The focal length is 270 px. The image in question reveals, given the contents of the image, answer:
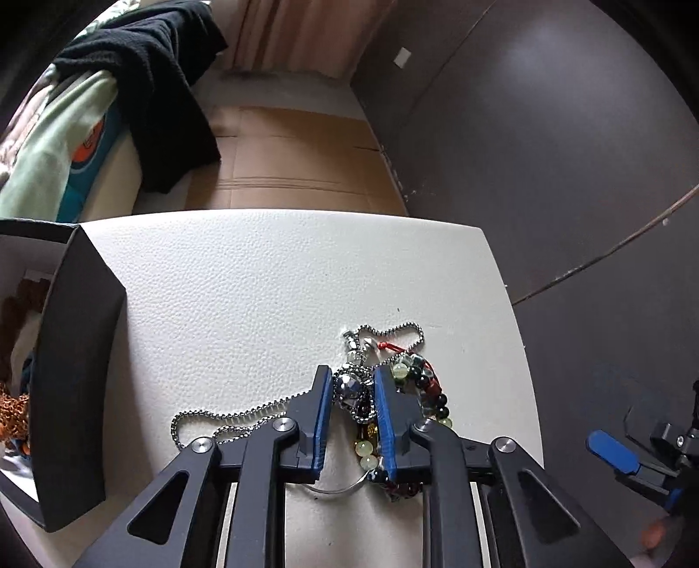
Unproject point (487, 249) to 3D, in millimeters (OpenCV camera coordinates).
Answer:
(119, -47, 211)

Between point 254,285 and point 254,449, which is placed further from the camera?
point 254,285

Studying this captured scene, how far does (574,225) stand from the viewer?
363mm

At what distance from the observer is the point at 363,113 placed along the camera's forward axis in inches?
40.17

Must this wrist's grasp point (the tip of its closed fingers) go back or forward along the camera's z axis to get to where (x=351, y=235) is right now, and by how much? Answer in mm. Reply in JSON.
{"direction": "forward", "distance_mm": 34}

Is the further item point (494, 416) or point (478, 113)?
point (478, 113)

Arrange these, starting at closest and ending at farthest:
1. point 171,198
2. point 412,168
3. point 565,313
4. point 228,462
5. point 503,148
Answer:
point 228,462
point 565,313
point 503,148
point 171,198
point 412,168

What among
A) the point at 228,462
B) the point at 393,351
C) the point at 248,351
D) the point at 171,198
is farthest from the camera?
the point at 171,198

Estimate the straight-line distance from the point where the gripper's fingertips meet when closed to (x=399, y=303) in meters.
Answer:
0.053

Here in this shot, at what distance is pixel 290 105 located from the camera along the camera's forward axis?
0.869 meters

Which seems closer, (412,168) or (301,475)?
(301,475)

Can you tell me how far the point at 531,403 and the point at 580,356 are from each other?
0.357 metres

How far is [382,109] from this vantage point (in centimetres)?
89.4

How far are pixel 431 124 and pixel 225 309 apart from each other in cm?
84.2

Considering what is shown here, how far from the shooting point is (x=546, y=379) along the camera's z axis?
0.441 metres

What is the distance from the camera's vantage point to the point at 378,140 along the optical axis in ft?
3.098

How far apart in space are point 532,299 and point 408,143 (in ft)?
2.118

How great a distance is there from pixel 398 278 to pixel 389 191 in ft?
2.570

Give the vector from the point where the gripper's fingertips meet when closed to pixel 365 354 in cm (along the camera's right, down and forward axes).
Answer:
(0.7, -0.9, 0.8)

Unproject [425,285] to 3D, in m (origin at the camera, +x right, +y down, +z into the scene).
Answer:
(0.048, -0.012, 0.171)

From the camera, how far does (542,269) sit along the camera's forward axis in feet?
1.460

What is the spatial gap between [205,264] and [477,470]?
14.8cm

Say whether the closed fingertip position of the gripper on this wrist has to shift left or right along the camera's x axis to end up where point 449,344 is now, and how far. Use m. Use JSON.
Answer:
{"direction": "right", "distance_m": 0.062}

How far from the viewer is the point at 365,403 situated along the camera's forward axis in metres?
0.120

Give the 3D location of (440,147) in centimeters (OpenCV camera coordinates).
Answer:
(26.0, -45.7, 66.4)

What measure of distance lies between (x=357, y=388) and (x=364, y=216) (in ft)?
0.368

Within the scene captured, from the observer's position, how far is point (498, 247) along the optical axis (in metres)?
0.545
